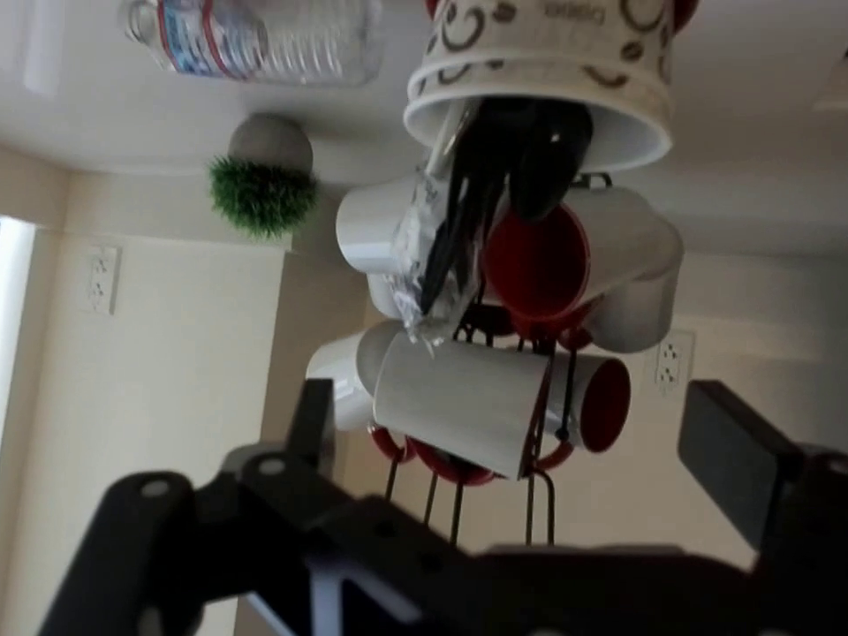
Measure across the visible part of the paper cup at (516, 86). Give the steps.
Actual span ≈ 7.8 cm
Edge pixels: (407, 86), (670, 86)
Apparent span = 670 − 407 = 263 px
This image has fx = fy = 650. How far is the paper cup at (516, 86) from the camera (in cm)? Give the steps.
Depth = focal length × actual span ÷ apparent span = 650 × 7.8 ÷ 263 = 19.3 cm
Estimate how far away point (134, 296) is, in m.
1.04
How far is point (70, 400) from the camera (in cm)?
107.8
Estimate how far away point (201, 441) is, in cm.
97.0
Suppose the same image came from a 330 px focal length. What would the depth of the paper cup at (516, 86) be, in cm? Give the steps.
Depth = focal length × actual span ÷ apparent span = 330 × 7.8 ÷ 263 = 9.8 cm
